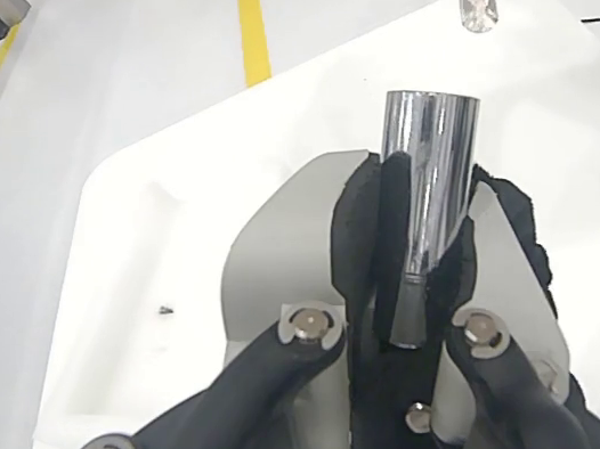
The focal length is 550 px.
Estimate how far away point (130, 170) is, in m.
0.659
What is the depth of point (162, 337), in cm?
45.9
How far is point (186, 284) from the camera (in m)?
0.487
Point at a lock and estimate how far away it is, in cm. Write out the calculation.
Location: (434, 140)
Edge pixels: (416, 289), (433, 92)
Apparent size = sqrt((433 - 416)^2 + (289 - 92)^2) = 198 px
True size: about 3.8 cm
Distance from the camera = focal length * true size / apparent size = 550 * 3.8 / 198 = 10.6 cm
